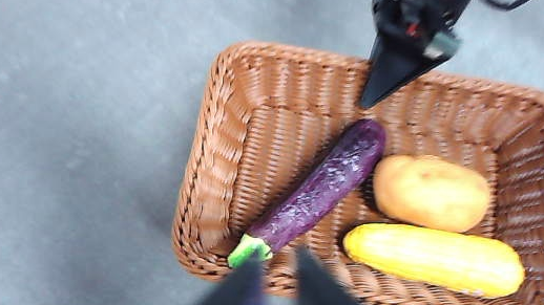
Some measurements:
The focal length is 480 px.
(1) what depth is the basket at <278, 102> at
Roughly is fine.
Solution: Approximately 20 in.
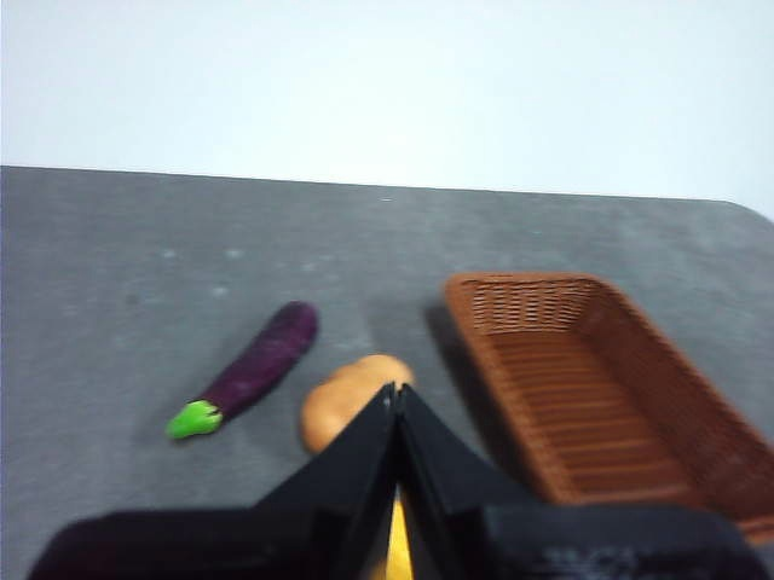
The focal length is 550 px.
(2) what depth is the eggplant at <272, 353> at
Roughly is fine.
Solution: Approximately 17 in.
